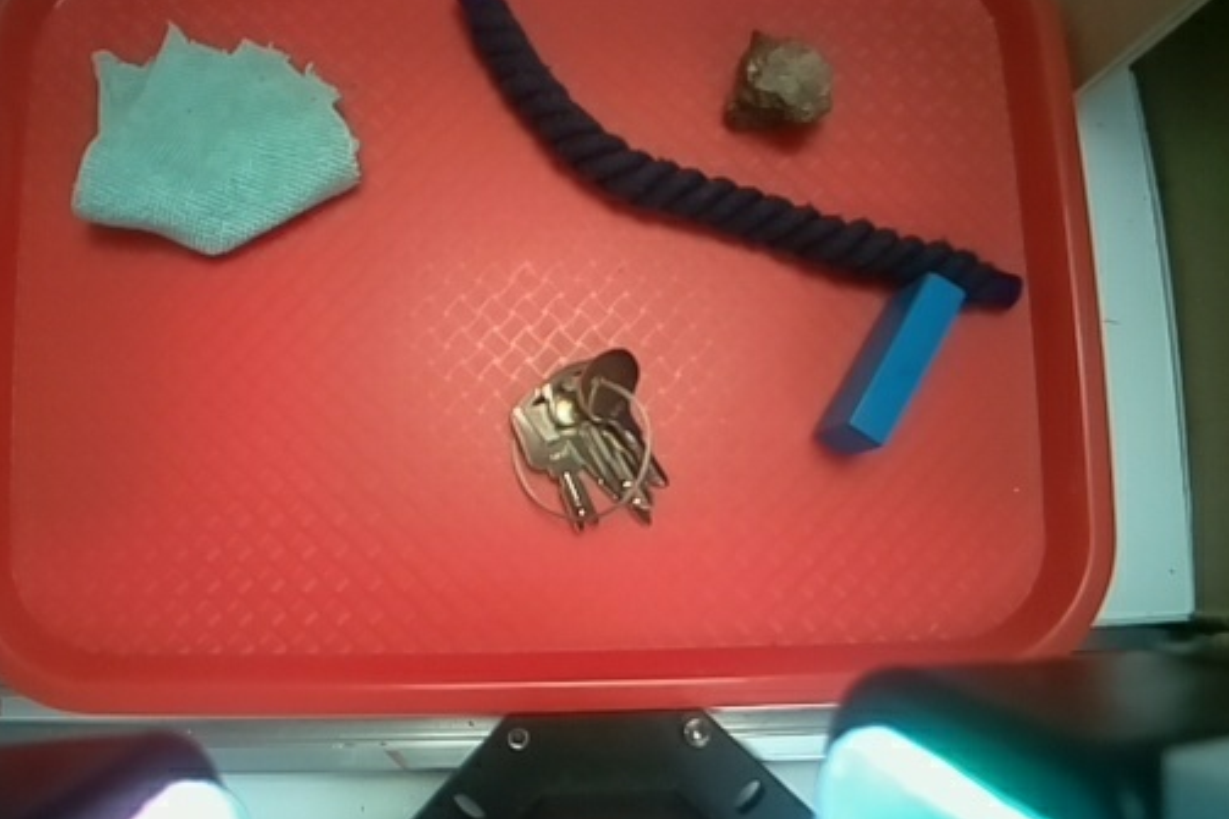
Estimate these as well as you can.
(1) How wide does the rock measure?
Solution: 0.033 meters
